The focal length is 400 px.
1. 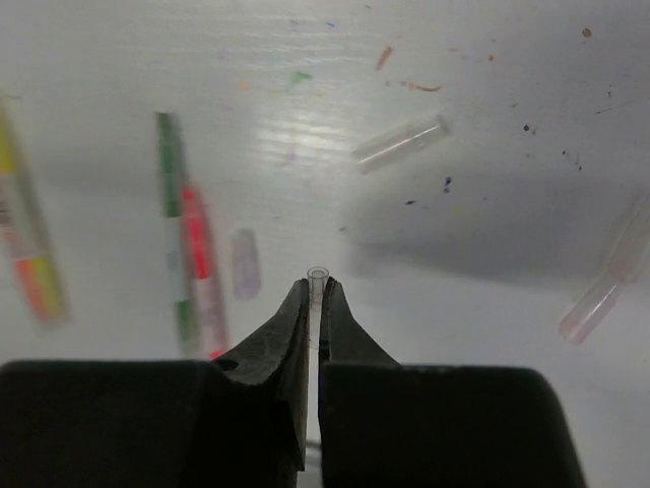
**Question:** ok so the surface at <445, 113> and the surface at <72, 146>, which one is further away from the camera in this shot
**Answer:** Looking at the surface at <445, 113> and the surface at <72, 146>, the one further back is the surface at <72, 146>.

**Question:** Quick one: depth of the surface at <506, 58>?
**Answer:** Relative to the camera, the surface at <506, 58> sits at a depth of 13.0 cm.

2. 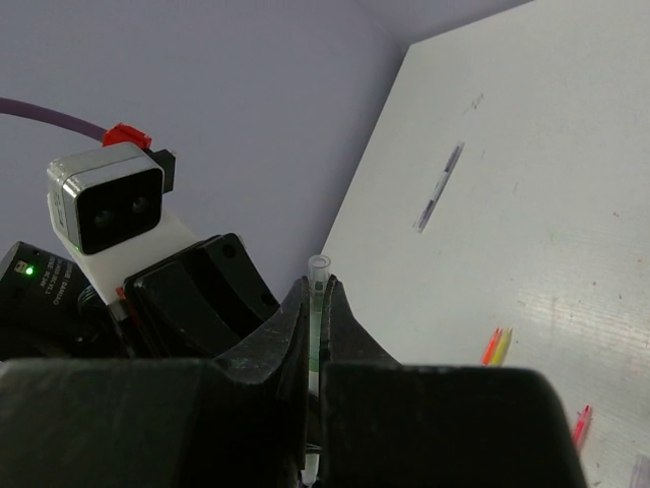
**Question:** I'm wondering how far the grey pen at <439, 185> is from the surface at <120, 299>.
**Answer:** The surface at <120, 299> and the grey pen at <439, 185> sit about 52.2 cm from each other.

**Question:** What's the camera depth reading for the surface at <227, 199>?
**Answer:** The surface at <227, 199> lies at roughly 73.5 cm from the camera.

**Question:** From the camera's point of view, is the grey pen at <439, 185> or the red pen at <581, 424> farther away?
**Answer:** Of the red pen at <581, 424> and the grey pen at <439, 185>, the more remote from the camera is the grey pen.

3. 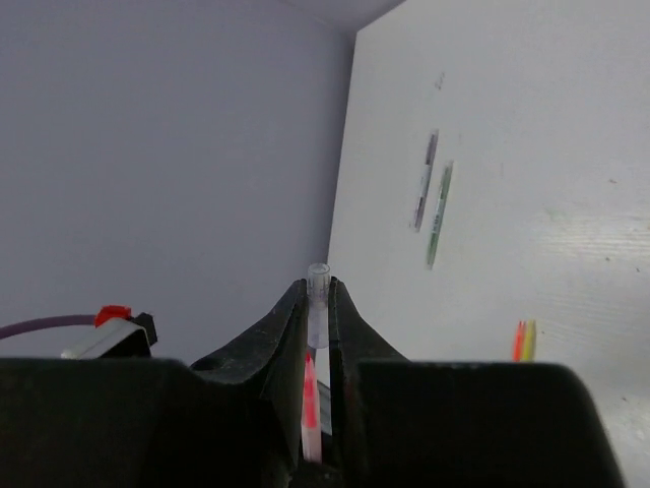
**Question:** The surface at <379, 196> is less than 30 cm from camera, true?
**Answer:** no

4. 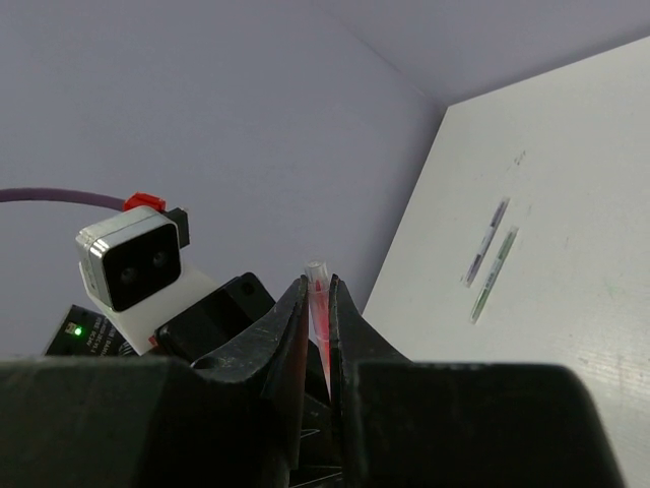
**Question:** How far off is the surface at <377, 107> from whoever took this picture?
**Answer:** The surface at <377, 107> appears at a camera distance of 85.8 cm.

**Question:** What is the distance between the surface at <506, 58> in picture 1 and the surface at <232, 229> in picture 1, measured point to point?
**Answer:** From the surface at <506, 58> in picture 1 to the surface at <232, 229> in picture 1 it is 13.0 cm.

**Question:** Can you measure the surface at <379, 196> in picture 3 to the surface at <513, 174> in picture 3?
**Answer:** Between the surface at <379, 196> in picture 3 and the surface at <513, 174> in picture 3, the distance is 24.6 cm.

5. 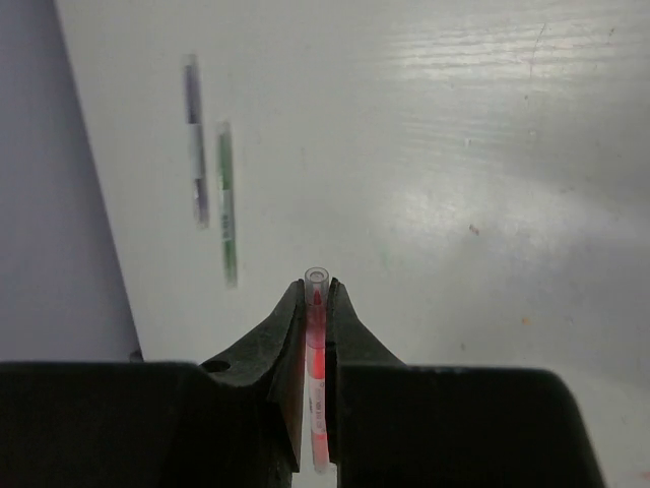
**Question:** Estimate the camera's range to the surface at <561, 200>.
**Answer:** The surface at <561, 200> lies at roughly 18.5 cm from the camera.

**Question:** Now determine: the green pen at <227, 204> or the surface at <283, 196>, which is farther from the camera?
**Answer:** Comparing how far the green pen at <227, 204> and the surface at <283, 196> are from the camera, the farther is the green pen at <227, 204>.

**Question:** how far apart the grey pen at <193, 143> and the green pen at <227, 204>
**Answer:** The 3D distance between the grey pen at <193, 143> and the green pen at <227, 204> comes to 6.4 cm.

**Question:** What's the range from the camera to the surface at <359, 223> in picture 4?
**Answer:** From where the picture was taken, the surface at <359, 223> in picture 4 is about 84.6 cm away.

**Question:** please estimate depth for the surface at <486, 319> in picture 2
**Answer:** The surface at <486, 319> in picture 2 lies at roughly 47.8 cm from the camera.

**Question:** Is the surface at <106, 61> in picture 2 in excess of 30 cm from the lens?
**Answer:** yes

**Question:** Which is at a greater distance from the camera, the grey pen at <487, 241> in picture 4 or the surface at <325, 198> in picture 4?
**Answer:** Of the grey pen at <487, 241> in picture 4 and the surface at <325, 198> in picture 4, the one farther from the camera is the surface at <325, 198> in picture 4.

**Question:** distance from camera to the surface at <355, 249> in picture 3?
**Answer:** The camera's distance to the surface at <355, 249> in picture 3 comes out to 72.5 cm.

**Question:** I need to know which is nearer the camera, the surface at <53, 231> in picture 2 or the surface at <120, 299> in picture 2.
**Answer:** Between the surface at <53, 231> in picture 2 and the surface at <120, 299> in picture 2, the one that comes first in depth is the surface at <120, 299> in picture 2.

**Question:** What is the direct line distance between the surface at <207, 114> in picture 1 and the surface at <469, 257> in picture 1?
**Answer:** The 3D distance between the surface at <207, 114> in picture 1 and the surface at <469, 257> in picture 1 comes to 12.3 cm.

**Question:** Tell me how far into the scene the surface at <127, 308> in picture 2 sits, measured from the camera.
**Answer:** The distance from the camera to the surface at <127, 308> in picture 2 is 18.9 cm.

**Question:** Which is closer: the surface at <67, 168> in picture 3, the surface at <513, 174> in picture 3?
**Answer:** Comparing the surface at <67, 168> in picture 3 with the surface at <513, 174> in picture 3, the nearer to the camera is the surface at <513, 174> in picture 3.

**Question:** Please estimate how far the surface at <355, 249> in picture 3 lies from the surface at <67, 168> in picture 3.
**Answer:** The segment joining the surface at <355, 249> in picture 3 and the surface at <67, 168> in picture 3 has a length of 47.5 cm.

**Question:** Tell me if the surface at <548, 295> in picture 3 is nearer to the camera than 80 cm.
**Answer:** yes

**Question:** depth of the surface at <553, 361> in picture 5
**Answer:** The surface at <553, 361> in picture 5 is at a depth of 21.1 cm.

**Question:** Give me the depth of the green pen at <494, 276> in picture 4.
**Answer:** The picture puts the green pen at <494, 276> in picture 4 at a depth of 58.1 cm.

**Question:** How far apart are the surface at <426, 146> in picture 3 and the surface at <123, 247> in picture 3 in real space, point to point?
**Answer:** The actual distance between the surface at <426, 146> in picture 3 and the surface at <123, 247> in picture 3 is close to 50.4 cm.

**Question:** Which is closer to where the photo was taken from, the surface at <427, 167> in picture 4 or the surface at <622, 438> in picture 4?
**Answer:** Out of the surface at <427, 167> in picture 4 and the surface at <622, 438> in picture 4, closest to the camera is the surface at <622, 438> in picture 4.

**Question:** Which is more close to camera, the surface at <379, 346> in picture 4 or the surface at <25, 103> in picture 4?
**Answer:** From the camera's viewpoint, the closer of the surface at <379, 346> in picture 4 and the surface at <25, 103> in picture 4 is the surface at <379, 346> in picture 4.

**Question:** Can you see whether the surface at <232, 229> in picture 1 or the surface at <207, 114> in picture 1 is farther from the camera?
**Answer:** Of the surface at <232, 229> in picture 1 and the surface at <207, 114> in picture 1, the one farther from the camera is the surface at <232, 229> in picture 1.

